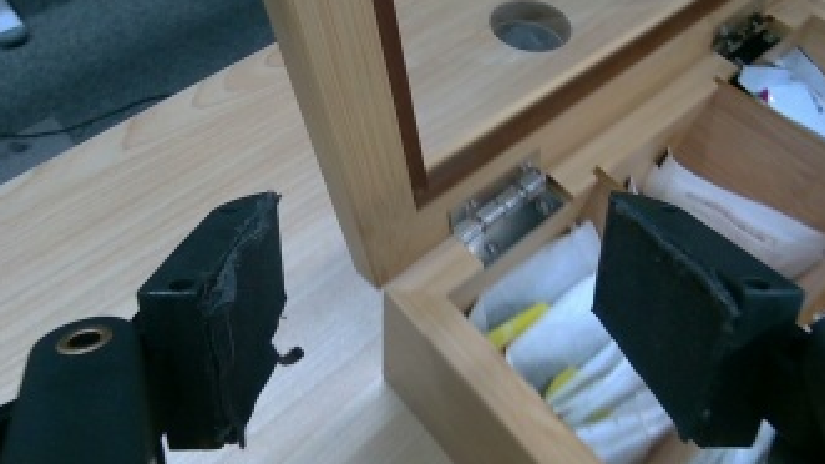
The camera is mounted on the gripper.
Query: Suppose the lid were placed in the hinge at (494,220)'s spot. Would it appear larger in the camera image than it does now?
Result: yes
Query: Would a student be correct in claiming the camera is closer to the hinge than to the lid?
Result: yes
